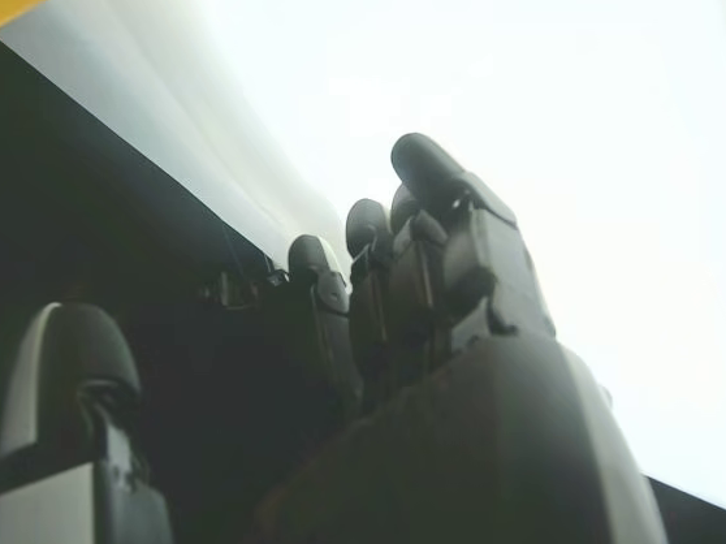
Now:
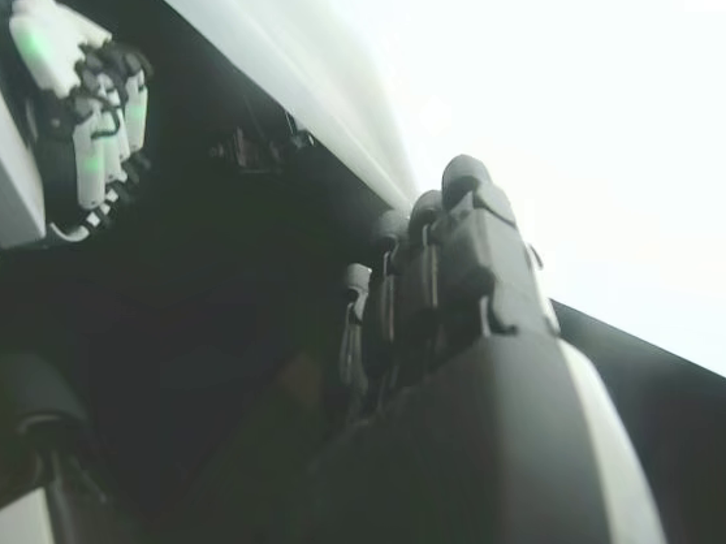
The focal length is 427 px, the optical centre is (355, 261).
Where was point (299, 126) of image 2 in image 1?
[275, 266]
